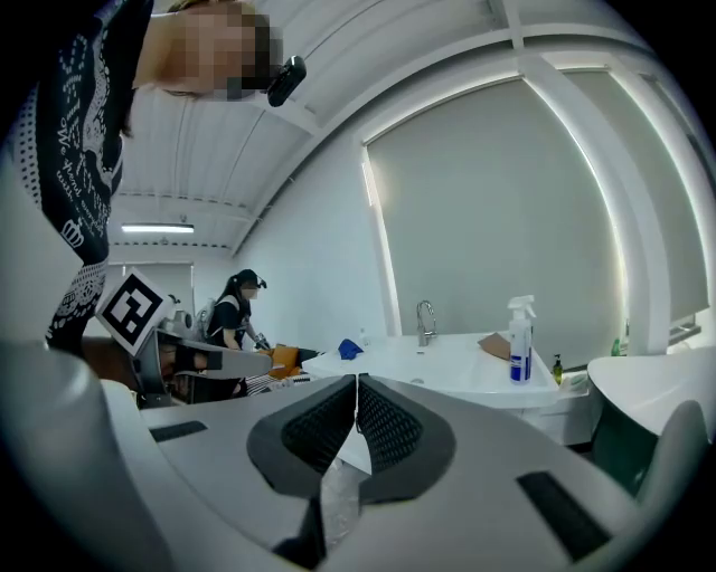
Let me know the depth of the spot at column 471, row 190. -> 0.855 m.
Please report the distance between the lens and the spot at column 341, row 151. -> 1.346 m.
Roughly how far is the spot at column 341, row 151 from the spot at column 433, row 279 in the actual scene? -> 1.483 m.
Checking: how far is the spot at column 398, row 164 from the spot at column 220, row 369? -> 1.592 m.
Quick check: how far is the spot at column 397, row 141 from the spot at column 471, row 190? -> 0.812 m.
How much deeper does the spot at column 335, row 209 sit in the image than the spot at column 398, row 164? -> 0.245 m.
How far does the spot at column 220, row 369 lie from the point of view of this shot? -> 0.137 m.
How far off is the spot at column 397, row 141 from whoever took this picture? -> 1.140 m.
